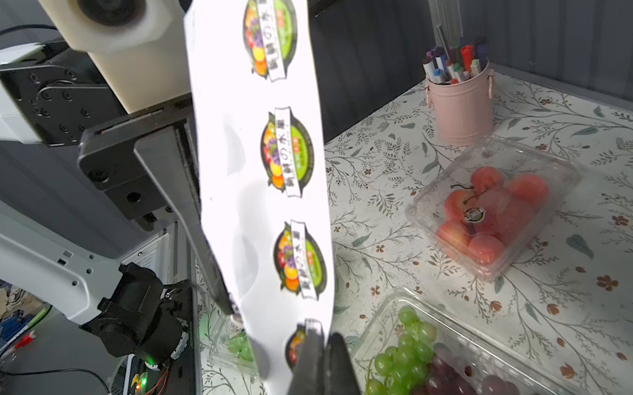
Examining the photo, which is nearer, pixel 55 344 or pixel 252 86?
pixel 252 86

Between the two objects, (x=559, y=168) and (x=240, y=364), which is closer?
(x=240, y=364)

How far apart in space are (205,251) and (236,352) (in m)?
0.337

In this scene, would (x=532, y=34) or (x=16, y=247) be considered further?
(x=532, y=34)

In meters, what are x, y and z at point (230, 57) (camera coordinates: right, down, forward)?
(-0.026, -0.039, 0.095)

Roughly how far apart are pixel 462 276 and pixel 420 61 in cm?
56.1

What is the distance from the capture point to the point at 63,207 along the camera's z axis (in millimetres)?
668

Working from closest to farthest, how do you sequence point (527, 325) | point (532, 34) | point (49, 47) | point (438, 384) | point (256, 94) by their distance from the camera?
point (256, 94)
point (49, 47)
point (438, 384)
point (527, 325)
point (532, 34)

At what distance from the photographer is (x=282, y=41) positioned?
0.276ft

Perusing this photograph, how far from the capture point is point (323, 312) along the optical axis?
0.090m

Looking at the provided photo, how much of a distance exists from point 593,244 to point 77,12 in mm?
478

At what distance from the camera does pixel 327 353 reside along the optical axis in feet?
0.284

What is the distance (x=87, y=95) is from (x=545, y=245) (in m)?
0.469

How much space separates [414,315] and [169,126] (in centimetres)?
29.3

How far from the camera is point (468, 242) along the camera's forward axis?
1.200 feet

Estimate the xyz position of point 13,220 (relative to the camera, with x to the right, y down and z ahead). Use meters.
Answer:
(-0.324, 0.021, 0.360)

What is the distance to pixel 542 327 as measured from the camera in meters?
0.331

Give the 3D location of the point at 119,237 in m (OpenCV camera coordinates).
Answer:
(-0.437, 0.080, 0.740)

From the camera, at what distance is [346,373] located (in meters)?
0.079

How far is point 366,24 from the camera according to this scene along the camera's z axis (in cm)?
68.3

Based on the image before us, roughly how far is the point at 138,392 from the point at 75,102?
1.376ft

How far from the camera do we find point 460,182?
1.591ft

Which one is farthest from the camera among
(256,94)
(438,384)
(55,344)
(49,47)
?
(55,344)
